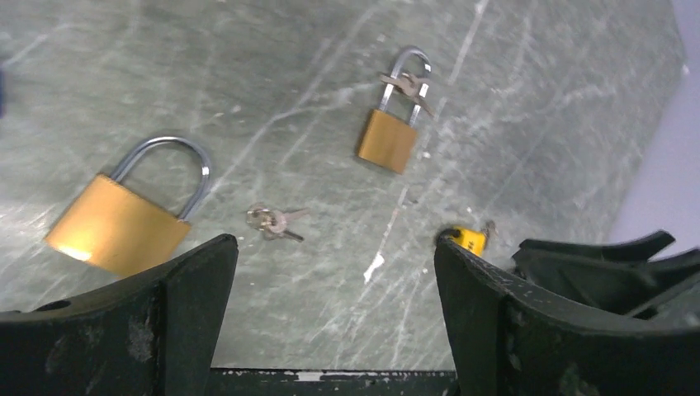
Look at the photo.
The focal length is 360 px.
the shackle at (147,143) distance (gripper tips) (millimetres) = 163
the brass padlock at (115,231) distance (gripper tips) (millimetres) = 161
